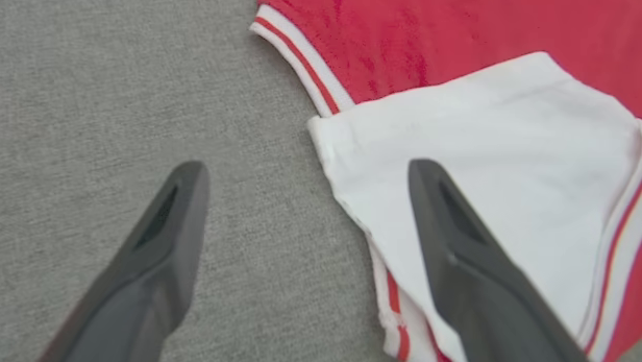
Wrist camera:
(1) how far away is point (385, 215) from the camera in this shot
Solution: about 7.3 inches
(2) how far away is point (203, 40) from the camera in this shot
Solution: about 8.4 inches
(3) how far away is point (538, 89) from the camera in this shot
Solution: about 8.7 inches
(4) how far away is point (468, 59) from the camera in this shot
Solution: about 9.1 inches
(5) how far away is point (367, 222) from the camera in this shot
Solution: about 7.2 inches
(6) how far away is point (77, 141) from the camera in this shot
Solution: about 7.1 inches
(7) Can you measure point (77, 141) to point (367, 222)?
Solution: about 4.2 inches
